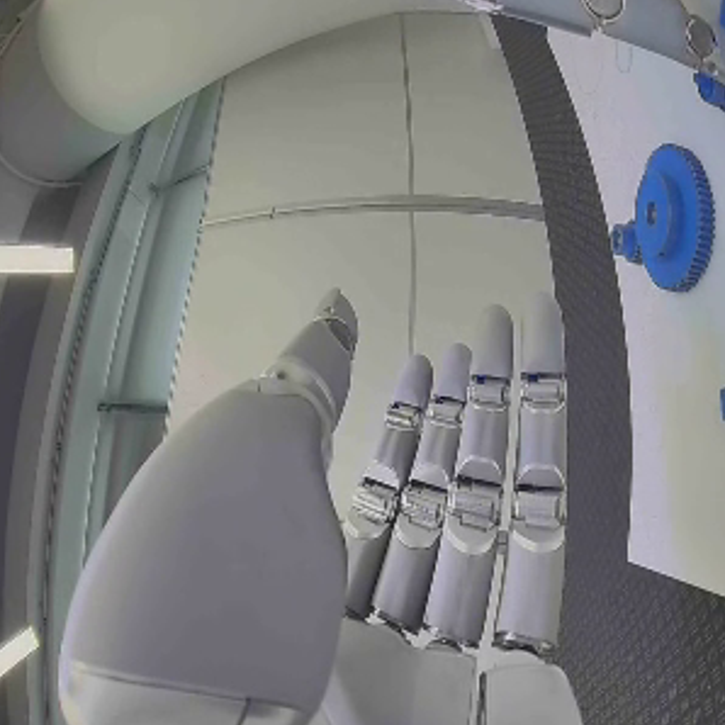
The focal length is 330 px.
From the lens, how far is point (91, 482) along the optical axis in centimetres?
138.1

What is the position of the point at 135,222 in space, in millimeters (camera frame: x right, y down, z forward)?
(-1341, -745, 1656)

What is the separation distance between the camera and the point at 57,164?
1253mm

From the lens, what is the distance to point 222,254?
1.171 meters

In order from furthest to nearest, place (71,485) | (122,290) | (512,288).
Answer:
(122,290) → (71,485) → (512,288)

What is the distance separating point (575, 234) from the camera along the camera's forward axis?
0.300 m

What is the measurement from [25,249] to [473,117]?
6.195 ft

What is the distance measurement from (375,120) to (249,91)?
0.663 metres

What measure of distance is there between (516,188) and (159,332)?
1695 millimetres

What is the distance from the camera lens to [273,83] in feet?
4.318

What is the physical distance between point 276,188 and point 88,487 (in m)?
1.622

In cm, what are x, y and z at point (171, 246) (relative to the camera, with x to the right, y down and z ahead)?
(-104.7, -56.1, 162.9)

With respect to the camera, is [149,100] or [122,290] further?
[122,290]

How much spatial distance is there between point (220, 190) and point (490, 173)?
103.1 cm

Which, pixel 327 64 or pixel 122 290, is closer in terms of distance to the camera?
pixel 327 64

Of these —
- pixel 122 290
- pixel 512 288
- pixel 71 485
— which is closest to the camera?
pixel 512 288

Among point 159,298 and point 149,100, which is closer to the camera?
point 149,100

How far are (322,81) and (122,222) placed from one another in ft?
4.248

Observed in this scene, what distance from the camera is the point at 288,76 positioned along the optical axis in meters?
1.308

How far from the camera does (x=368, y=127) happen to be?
1.162 metres

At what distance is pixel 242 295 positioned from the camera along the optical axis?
1.114 m

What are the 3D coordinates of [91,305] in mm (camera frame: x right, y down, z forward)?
(-1440, -310, 1391)

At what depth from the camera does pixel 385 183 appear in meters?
1.102
